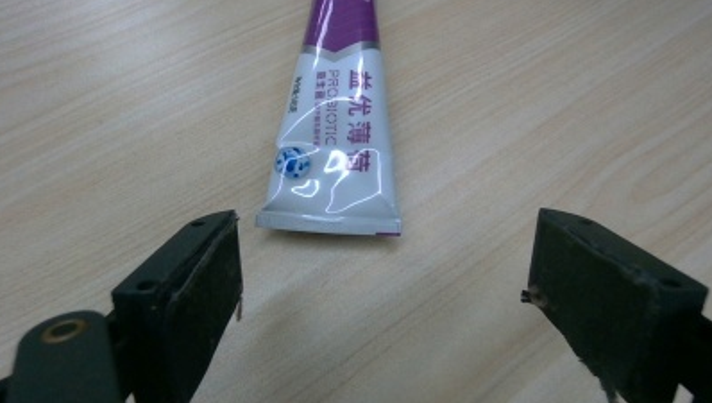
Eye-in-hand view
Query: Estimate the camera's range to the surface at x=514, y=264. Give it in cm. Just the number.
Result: 13.0
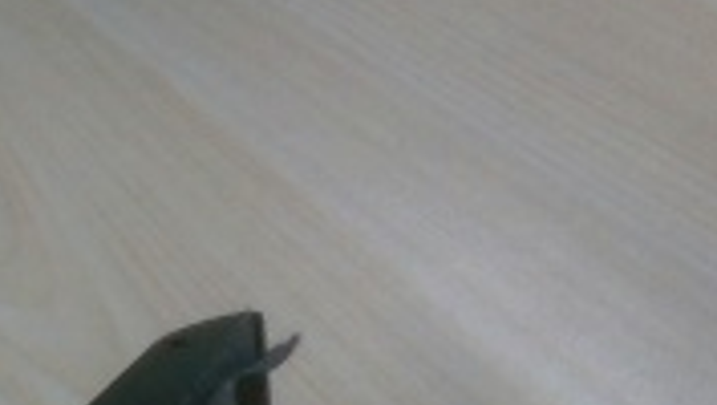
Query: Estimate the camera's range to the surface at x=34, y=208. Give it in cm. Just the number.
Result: 18.9
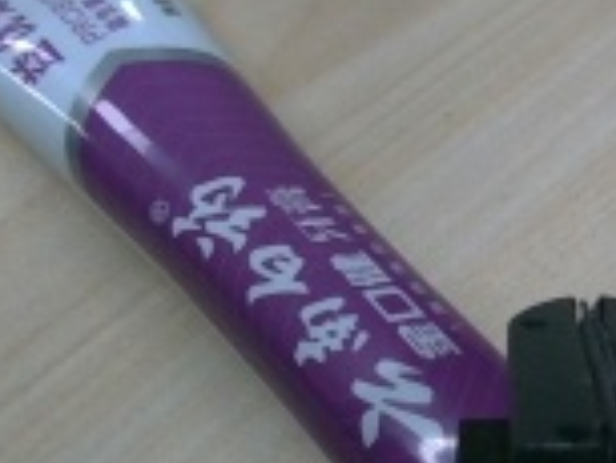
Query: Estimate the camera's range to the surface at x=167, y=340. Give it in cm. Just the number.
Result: 15.5
